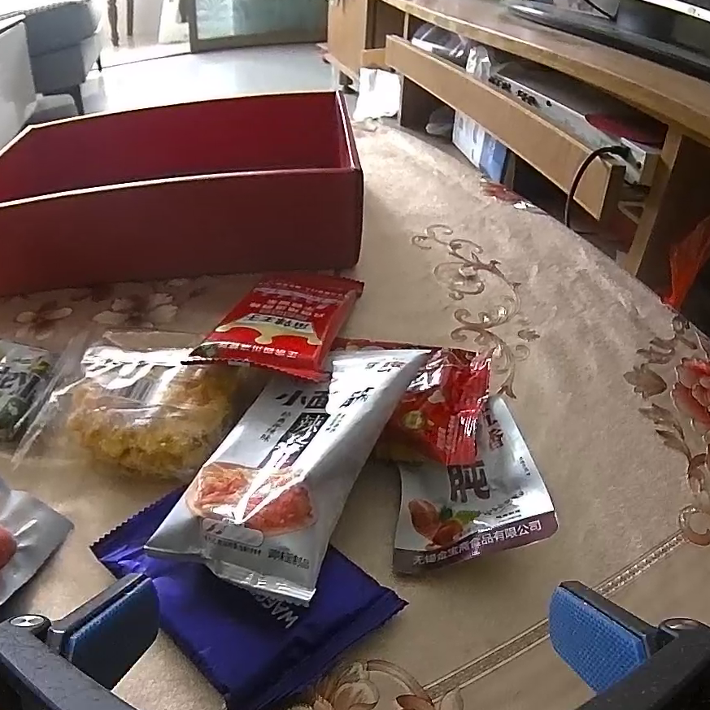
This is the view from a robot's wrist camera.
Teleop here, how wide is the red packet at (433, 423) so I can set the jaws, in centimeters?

3.5cm

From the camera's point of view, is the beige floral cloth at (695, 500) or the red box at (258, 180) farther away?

the red box

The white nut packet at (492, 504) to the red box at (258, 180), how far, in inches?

8.7in

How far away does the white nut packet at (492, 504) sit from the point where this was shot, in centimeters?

24.4cm

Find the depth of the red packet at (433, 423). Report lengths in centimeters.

25.5cm

